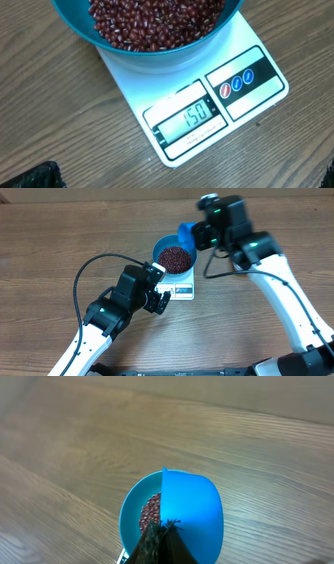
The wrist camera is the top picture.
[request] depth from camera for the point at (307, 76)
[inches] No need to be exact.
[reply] Looks like 11 inches.
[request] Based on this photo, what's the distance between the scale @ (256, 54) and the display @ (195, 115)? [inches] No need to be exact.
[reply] It's about 4 inches.
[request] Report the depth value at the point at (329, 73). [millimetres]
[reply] Close to 291 millimetres.
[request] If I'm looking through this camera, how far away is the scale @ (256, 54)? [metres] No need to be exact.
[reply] 0.28 metres.
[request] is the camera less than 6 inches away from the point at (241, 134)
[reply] No.
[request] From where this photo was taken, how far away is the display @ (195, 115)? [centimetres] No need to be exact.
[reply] I'd say 28 centimetres.
